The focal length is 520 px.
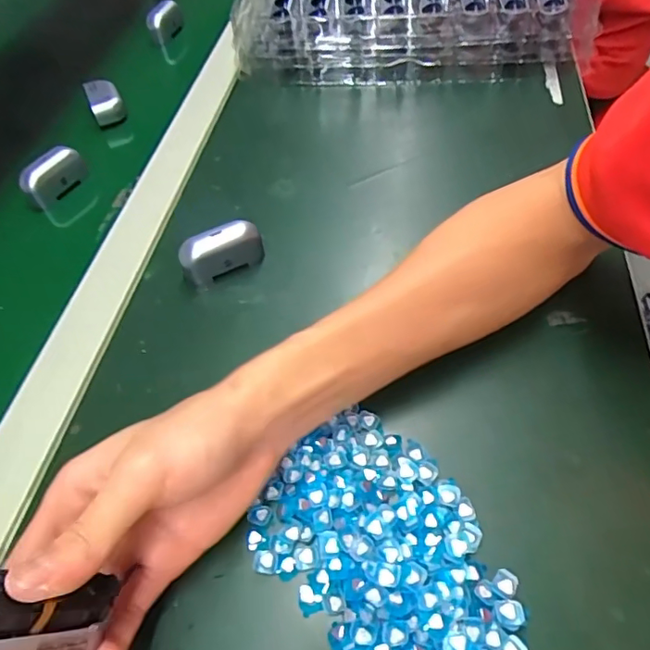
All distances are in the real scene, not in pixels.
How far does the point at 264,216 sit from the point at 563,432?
268 millimetres

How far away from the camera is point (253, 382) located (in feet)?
0.829

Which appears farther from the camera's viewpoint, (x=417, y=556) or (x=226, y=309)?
(x=226, y=309)

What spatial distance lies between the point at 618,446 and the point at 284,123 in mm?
393

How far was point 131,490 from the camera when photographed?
0.204 metres

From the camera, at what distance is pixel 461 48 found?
499mm

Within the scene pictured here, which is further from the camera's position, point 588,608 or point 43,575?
point 588,608

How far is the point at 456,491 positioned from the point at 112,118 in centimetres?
47.3

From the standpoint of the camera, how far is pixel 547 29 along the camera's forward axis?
1.607ft

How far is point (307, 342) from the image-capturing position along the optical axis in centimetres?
26.8

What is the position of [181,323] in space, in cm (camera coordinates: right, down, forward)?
(-10.0, -0.1, 36.0)

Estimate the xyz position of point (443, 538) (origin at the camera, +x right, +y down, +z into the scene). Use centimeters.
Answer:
(5.9, 10.5, 25.7)

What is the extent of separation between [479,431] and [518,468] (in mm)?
29

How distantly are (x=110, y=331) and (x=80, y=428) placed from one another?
72 millimetres

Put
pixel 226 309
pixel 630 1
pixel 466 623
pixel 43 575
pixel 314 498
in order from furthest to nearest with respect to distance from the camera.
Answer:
pixel 630 1
pixel 226 309
pixel 314 498
pixel 466 623
pixel 43 575

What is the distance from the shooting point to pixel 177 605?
252mm

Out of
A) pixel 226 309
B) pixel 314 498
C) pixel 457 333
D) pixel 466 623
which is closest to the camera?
pixel 466 623

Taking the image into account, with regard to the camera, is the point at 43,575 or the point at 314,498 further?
the point at 314,498

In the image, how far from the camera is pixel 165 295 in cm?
37.4

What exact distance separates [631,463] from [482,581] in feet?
0.344

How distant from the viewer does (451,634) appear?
23.1 centimetres

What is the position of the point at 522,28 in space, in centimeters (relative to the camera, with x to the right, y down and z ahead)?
(18.6, -27.9, 49.0)

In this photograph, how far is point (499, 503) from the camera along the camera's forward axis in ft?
0.894
